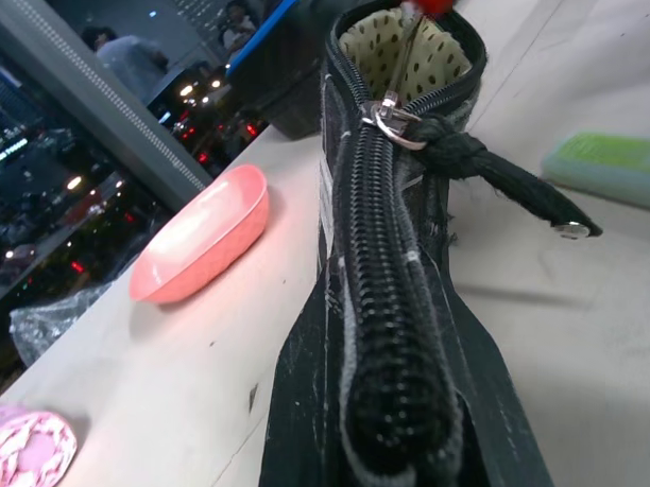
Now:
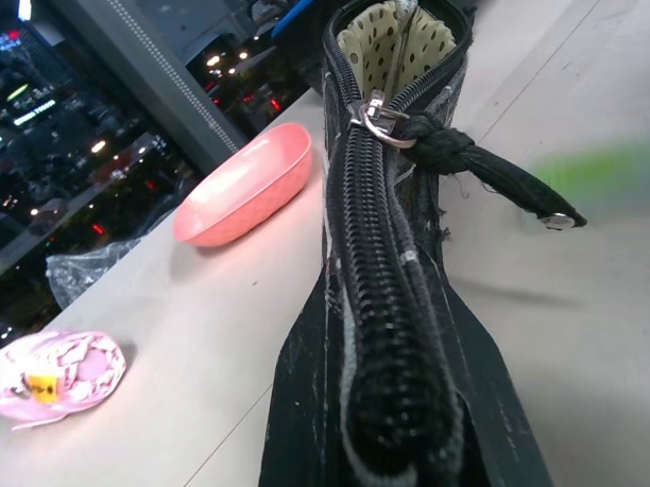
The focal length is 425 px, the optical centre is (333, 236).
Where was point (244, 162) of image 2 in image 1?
[204, 207]
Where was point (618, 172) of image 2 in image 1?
hidden
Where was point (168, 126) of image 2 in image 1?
[132, 167]
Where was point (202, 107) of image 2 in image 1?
[164, 147]
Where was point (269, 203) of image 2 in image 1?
[225, 254]
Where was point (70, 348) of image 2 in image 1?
[9, 436]
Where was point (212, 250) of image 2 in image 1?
[171, 306]
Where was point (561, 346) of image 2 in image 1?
hidden
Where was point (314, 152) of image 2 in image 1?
[274, 194]
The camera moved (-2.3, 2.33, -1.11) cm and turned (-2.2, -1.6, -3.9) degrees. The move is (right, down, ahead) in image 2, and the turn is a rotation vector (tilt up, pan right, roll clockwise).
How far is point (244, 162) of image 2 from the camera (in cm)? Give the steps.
Same point in image 1: (204, 207)
Lens distortion: small
Without the rotation = (204, 207) rotated by (2.2, 1.6, 3.9) degrees = (219, 183)
Shift in x = 219 - 244 = -25 px
Pixels from centre = 219 - 333 = -114 px
Depth = (focal length * move right - pixels from centre * move ahead) / shift = (425 * (-2.3) - (-114) * (-1.11)) / (-25) = (-977.5 - 126.54) / (-25) = -1104.04 / (-25) = 44.2 cm
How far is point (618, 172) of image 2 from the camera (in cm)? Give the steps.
Same point in image 1: hidden, so can't triangulate
Depth ~ 17.1 cm
